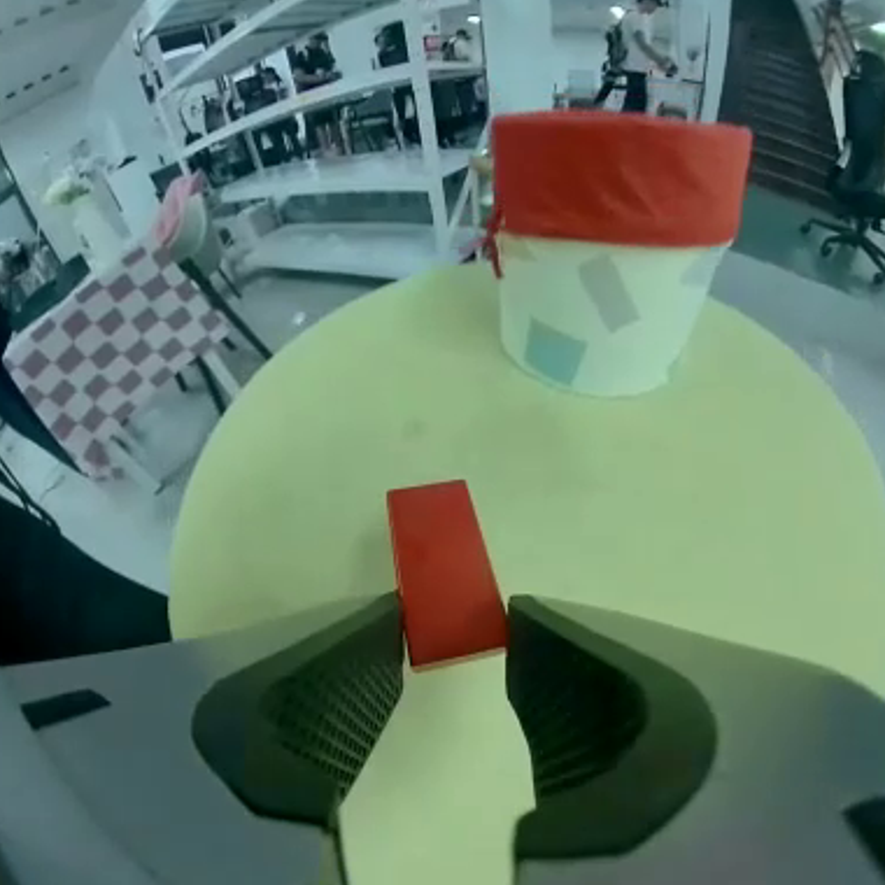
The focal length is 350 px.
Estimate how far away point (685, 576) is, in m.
0.166
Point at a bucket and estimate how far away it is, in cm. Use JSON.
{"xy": [620, 238], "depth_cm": 16.8}
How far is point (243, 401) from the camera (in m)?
0.301
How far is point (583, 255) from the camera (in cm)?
18.4
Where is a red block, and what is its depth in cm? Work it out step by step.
Location: (450, 571)
Opposite edges: (426, 485), (462, 661)
Span in pixels = √((462 - 426)² + (661 - 485)²) = 180 px
Actual span ≈ 6.6 cm
Distance from the camera = focal length · actual span / span in pixels = 350 · 6.6 / 180 = 12.8 cm
